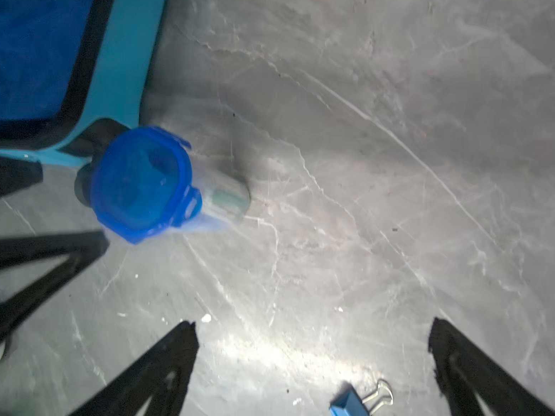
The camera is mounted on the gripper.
[request] If a curtain were drawn across the photo starting from the left edge, would the wheel at (81, 184) be hidden before the centre is?
[reply] yes
[request] If the camera rolled a full turn around its lens axis, which side of the image would the wheel at (81, 184) be on, left or right?
[reply] left
[request] Would it be accurate to say the blue lid at (143, 195) is farther from the camera than the wheel at (81, 184)?
[reply] no
